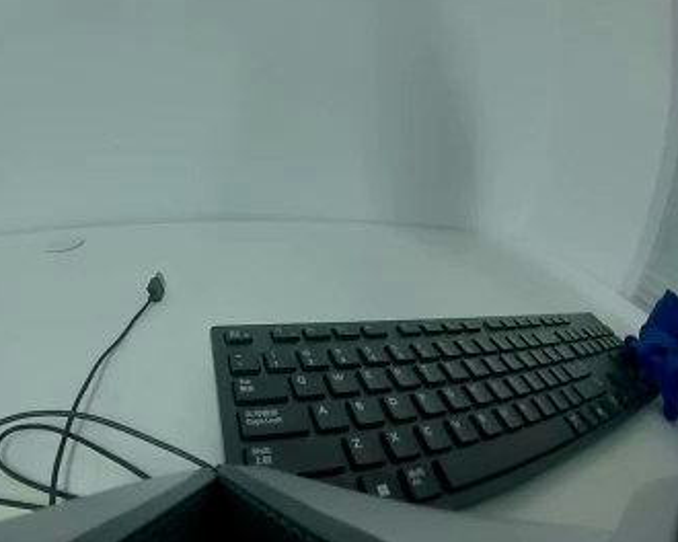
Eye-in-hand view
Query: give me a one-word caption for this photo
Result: keyboard
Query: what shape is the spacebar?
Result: it's a long, thin bar with rounded corners.
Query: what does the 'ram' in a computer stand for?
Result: random access memory
Query: What is the true 3D distance from point <282, 93> to point <183, 29>?
Result: 17.3 centimetres
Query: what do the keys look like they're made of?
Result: black plastic
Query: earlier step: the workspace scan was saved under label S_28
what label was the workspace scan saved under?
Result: S_28
Query: How long would a straight line from the keyboard at <424, 395> to point <457, 329> be?
Result: 9.6 centimetres
